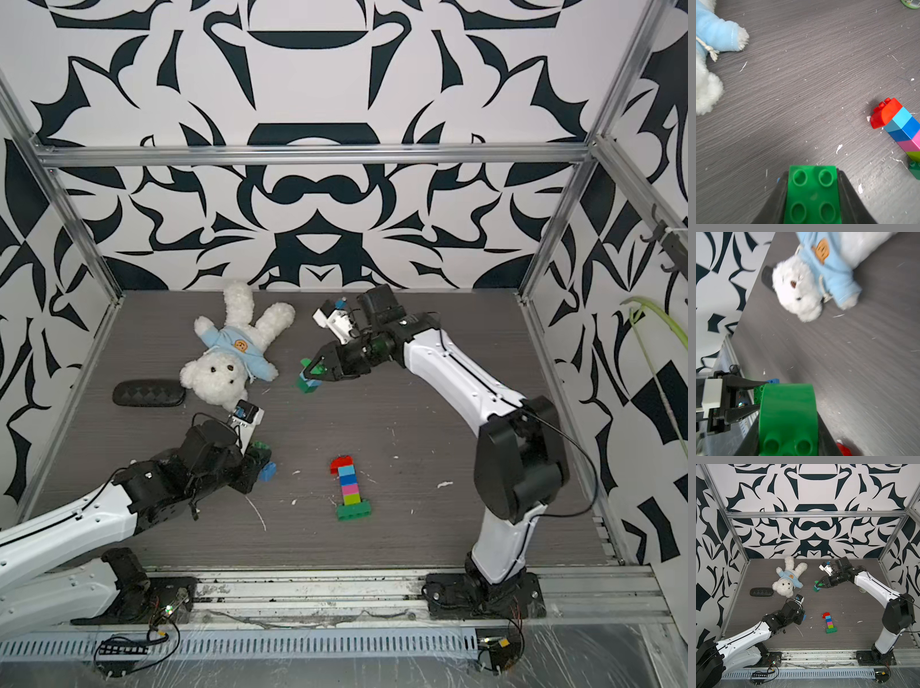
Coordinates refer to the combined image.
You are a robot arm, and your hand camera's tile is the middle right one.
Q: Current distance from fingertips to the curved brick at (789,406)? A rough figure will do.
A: 30 mm.
